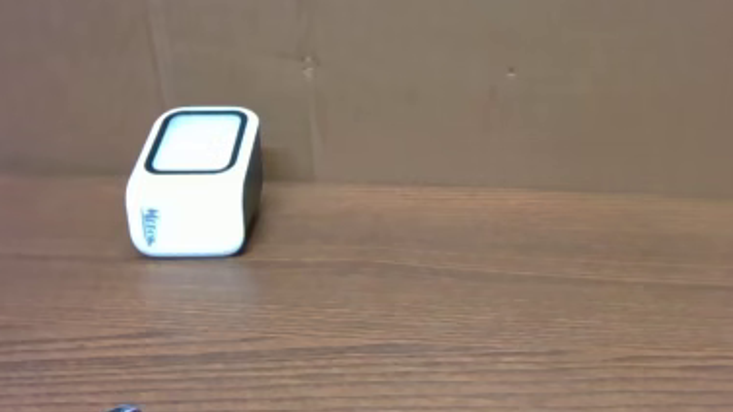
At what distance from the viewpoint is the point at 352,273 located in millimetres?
495

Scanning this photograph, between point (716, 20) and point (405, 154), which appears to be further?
point (405, 154)

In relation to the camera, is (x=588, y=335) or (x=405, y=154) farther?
(x=405, y=154)

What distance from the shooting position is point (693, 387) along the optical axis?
354mm

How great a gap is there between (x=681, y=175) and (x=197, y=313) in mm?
460

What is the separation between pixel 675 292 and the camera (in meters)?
0.444

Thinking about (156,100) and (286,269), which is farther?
(156,100)

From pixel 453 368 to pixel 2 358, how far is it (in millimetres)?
283

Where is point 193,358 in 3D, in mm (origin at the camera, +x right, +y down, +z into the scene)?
(-106, 96, 412)

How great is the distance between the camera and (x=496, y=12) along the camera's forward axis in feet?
1.838

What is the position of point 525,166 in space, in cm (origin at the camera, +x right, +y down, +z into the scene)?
(16.0, -4.0, 61.6)

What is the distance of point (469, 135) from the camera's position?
0.613m

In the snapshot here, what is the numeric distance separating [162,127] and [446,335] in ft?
1.012

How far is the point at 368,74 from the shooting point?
23.90 inches

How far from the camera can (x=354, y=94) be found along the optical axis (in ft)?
2.027

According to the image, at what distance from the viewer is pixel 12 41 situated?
26.07 inches

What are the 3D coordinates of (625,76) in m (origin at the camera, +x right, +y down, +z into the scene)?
(0.241, -0.121, 0.561)

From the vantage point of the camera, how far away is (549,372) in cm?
37.6

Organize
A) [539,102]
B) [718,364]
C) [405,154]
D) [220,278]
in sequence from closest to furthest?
[718,364] < [220,278] < [539,102] < [405,154]

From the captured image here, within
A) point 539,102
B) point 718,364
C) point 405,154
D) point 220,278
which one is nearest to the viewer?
point 718,364

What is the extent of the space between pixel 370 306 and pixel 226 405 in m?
0.124

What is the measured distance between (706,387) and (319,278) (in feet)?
0.920

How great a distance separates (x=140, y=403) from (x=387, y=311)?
0.163 m
